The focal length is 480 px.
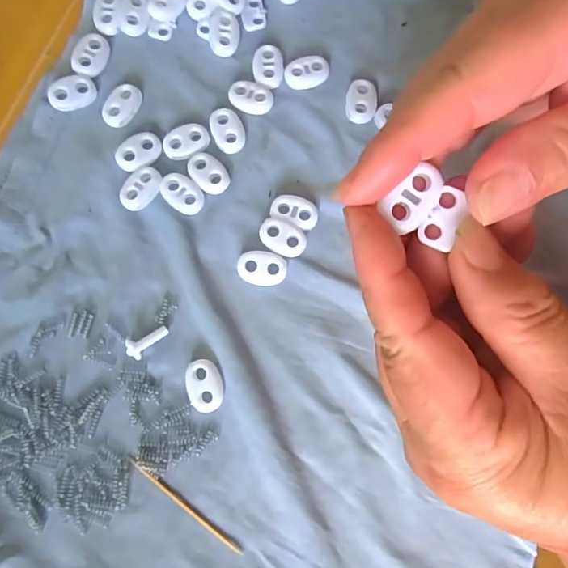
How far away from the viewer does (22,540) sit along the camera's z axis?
0.199m

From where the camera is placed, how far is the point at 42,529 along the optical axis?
200mm

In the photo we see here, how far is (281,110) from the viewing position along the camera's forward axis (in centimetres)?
23.3

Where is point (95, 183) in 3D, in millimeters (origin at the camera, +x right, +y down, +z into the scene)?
(-90, -48, 225)

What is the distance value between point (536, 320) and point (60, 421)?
18.8 centimetres

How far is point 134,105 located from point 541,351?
0.204m

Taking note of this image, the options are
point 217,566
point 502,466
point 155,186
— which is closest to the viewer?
point 502,466

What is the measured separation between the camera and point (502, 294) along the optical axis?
0.131 meters

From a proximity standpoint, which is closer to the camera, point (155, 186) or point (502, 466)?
point (502, 466)

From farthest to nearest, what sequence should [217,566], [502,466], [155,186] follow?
[155,186] > [217,566] > [502,466]

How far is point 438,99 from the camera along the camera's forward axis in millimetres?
124

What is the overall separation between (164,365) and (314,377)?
0.067 m

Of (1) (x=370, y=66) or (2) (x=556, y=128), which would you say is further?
(1) (x=370, y=66)

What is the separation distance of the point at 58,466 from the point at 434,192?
0.611 ft

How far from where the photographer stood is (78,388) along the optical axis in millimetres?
209

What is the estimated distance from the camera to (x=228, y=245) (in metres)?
0.222

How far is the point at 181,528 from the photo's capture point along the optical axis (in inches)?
7.92

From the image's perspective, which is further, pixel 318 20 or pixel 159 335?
pixel 318 20

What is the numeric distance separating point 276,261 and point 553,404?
0.125 meters

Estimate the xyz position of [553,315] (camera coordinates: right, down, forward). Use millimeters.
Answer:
(72, 8, 129)

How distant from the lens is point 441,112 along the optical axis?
124 mm

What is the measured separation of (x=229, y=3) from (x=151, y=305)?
0.508 ft

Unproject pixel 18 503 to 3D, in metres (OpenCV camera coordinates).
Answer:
(-0.111, 0.092, 0.201)
